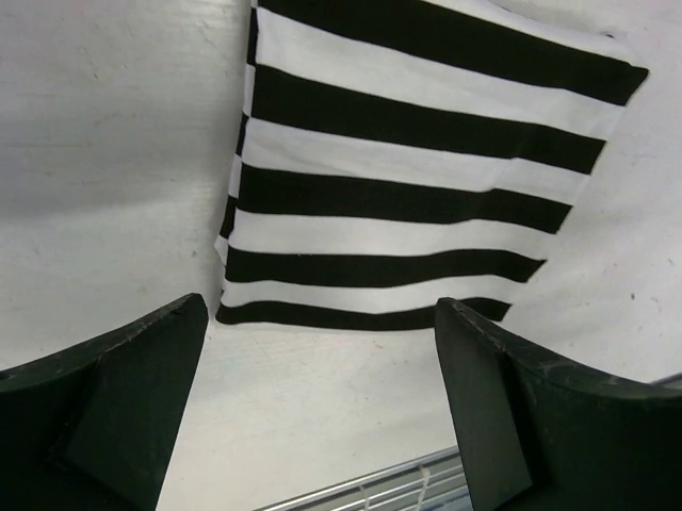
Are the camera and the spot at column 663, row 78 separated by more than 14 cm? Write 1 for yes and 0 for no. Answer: 1
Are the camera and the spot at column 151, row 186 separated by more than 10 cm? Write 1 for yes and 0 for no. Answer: 1
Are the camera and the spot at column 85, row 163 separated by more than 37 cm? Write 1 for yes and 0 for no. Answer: 0
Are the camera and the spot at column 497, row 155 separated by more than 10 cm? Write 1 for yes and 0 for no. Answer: 1
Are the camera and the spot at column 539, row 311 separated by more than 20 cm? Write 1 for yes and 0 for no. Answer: 1
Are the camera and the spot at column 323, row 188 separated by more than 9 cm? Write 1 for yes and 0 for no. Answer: 1
